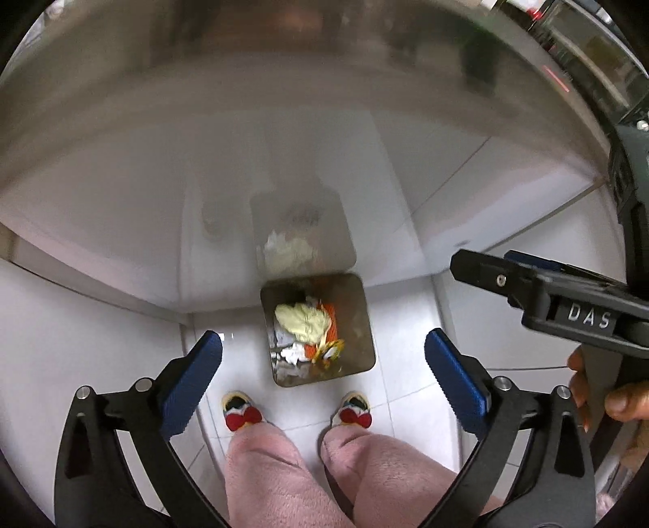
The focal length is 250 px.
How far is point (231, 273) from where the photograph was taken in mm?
364

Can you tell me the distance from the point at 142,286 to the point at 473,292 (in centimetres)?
86.6

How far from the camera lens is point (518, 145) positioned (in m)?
0.150

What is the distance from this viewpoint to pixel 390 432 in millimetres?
723

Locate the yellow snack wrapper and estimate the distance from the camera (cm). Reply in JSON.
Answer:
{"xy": [333, 348], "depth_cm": 51.9}

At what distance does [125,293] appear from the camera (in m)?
0.340

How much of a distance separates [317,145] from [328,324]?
45.4 cm

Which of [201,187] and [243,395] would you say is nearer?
[201,187]

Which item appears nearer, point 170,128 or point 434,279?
point 170,128

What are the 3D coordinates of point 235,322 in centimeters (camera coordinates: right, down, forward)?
(-28.1, 18.8, 73.8)

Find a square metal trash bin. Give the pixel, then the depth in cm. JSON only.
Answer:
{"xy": [363, 321], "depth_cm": 46.6}

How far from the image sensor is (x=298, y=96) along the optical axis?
9.6 cm

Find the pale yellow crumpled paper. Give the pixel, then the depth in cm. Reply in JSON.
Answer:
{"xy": [302, 318], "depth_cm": 53.1}

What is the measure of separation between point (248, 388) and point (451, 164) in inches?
30.55

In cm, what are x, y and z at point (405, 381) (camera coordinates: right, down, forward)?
(28.7, 42.8, 79.1)

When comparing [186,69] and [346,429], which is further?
[346,429]

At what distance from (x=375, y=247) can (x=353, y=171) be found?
225 millimetres

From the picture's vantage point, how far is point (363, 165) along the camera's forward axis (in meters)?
0.169

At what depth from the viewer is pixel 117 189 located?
11.7cm

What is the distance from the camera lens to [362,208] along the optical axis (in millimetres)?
241
